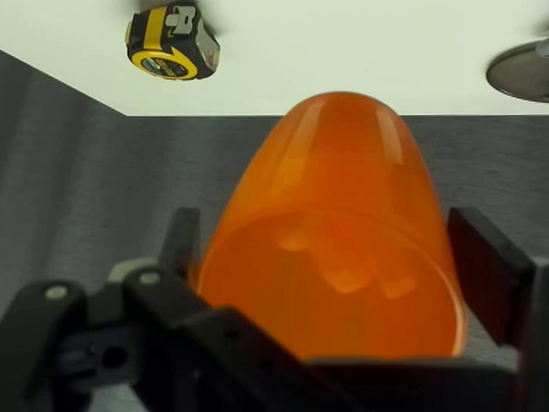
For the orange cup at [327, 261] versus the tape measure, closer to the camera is the orange cup.
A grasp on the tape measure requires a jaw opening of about 7 centimeters.
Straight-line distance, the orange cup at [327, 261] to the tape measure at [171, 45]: 30 centimeters.
